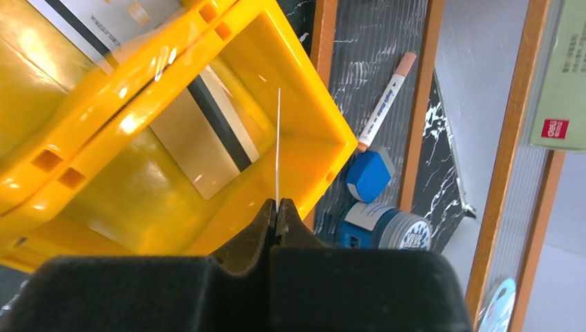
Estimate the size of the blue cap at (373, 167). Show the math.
True size ≈ 5.8 cm
Opposite edges: (353, 196), (386, 150)
Size in pixels = √((386 - 353)² + (196 - 150)²) = 57 px
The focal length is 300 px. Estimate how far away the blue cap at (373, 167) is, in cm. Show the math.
Depth = focal length · true size / size in pixels = 300 · 5.8 / 57 = 30.5 cm
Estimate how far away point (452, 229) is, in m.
0.532
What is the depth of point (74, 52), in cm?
16.4
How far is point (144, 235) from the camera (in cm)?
20.7
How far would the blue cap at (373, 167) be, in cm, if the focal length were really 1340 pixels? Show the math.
Depth = focal length · true size / size in pixels = 1340 · 5.8 / 57 = 136.4 cm
